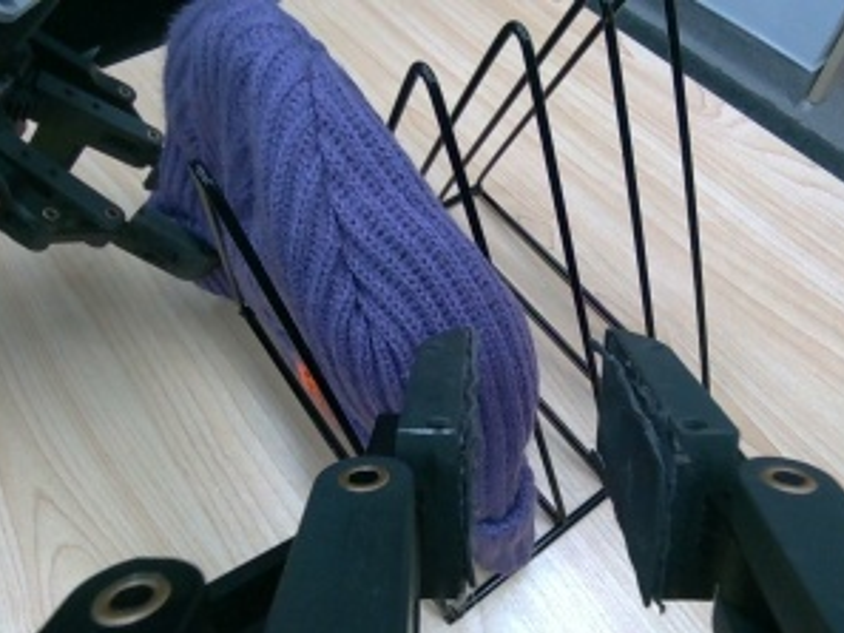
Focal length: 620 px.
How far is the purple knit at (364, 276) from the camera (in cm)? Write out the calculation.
Physical size ≈ 5.0 cm
Endpoints: (303, 332), (440, 208)
Size in pixels = √((440 - 303)² + (332 - 208)²) = 185 px
Depth = focal length × physical size / size in pixels = 620 × 5.0 / 185 = 16.8 cm
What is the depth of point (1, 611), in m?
0.254
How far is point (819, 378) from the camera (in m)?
0.320
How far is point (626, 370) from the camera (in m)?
0.095
